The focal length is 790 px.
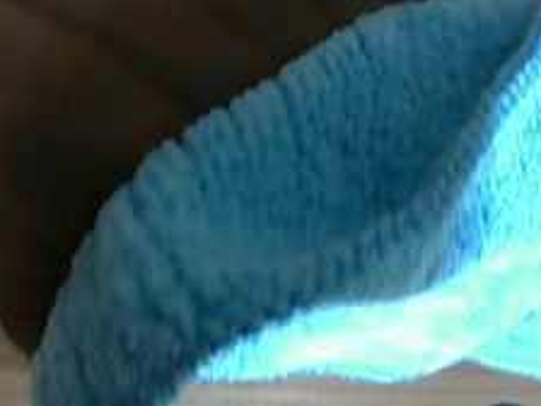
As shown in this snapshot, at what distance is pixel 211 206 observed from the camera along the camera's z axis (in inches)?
4.18

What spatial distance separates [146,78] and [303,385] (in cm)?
8.6

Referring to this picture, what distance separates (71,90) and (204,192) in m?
0.023

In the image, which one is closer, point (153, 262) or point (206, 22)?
point (153, 262)

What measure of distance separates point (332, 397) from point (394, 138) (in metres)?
0.081

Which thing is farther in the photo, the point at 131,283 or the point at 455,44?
the point at 455,44

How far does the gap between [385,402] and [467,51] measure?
0.332 ft

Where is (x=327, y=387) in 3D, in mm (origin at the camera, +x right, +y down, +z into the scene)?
(12, 41, 181)

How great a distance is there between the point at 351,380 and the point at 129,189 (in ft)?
0.317

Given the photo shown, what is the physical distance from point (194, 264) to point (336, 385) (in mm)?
95

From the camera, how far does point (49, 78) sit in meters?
0.102

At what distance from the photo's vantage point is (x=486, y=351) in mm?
187

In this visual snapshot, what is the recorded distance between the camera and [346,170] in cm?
11.8

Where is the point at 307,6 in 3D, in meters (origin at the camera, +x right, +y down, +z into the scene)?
(0.006, -0.034, 0.135)

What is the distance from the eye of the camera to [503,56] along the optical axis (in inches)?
5.35

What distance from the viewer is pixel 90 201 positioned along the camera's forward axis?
0.376 feet

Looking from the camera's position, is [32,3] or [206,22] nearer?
[32,3]

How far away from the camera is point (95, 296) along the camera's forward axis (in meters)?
0.097

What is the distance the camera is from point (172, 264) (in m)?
0.097

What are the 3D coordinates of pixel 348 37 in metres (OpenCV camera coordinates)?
(0.012, -0.027, 0.131)

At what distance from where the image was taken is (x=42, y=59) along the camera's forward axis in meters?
0.101
